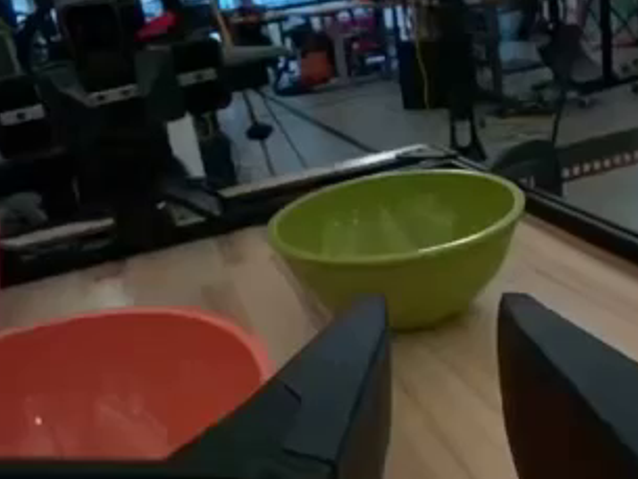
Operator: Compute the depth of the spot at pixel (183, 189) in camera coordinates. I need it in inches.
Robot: 30.2 inches
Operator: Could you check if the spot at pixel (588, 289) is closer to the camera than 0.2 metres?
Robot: No
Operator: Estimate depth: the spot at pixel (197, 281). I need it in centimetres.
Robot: 64.2 centimetres
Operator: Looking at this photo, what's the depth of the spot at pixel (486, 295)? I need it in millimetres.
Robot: 516 millimetres
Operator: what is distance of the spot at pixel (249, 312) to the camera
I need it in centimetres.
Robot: 56.1 centimetres
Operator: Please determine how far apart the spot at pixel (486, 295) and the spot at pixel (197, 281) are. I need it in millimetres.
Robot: 271 millimetres
